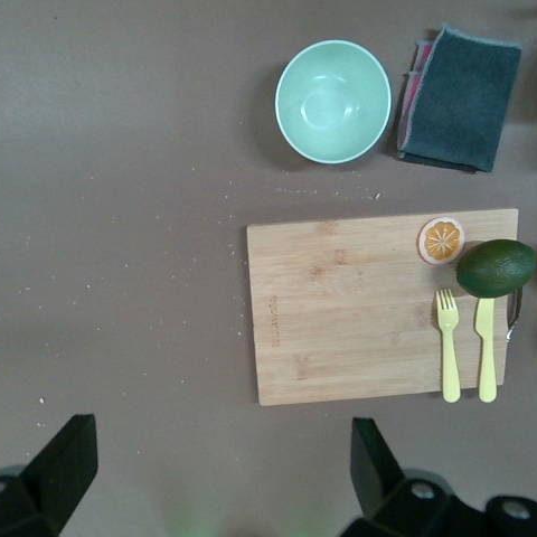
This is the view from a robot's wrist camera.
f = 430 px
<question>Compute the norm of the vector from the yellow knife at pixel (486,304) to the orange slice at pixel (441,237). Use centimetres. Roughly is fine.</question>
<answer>11 centimetres.</answer>
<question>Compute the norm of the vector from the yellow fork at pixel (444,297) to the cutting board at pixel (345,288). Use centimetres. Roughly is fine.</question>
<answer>12 centimetres.</answer>
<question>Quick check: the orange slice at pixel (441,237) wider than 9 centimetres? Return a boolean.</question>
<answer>False</answer>
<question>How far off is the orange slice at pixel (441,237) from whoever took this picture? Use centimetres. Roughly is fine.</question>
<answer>51 centimetres.</answer>
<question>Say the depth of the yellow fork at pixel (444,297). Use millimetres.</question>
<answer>532 millimetres.</answer>
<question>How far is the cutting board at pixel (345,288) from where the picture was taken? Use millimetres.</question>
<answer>529 millimetres.</answer>
